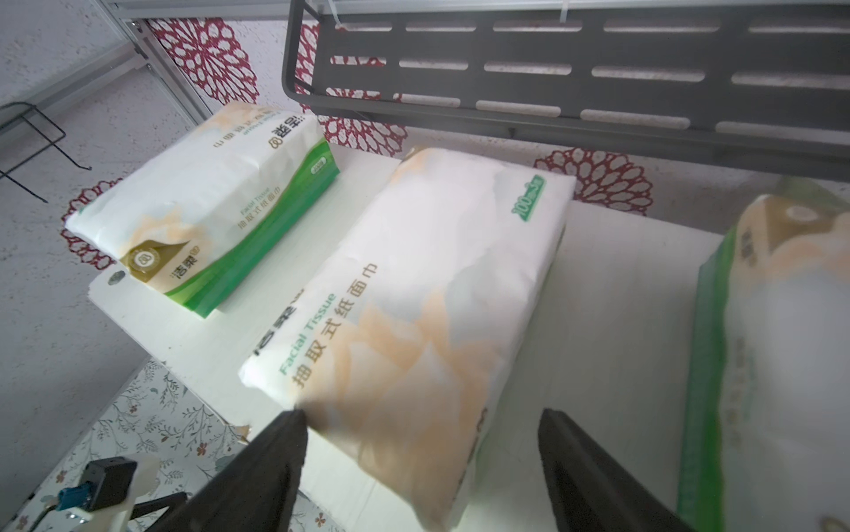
Query: What movement along the gripper's own three axes takes its tips to the grey wall rack located at x=730, y=48 (centimeters)? Number only. Use signs: + is right and up and forward.
Result: (21.7, 11.9, 18.9)
Query: Is the gripper currently to the right of the white tissue pack located at x=391, y=348, so that it must move left?
Result: Yep
Query: how much up/down does the arm need to go, in the tool frame, to face the white tissue pack located at x=391, y=348 straight on
Give it in centimeters. Number only. Positive means up.
Result: 2.0
Query: So how far away from us is the white tissue pack located at x=391, y=348 in this picture (centimeters)? Number only.
Result: 9.8
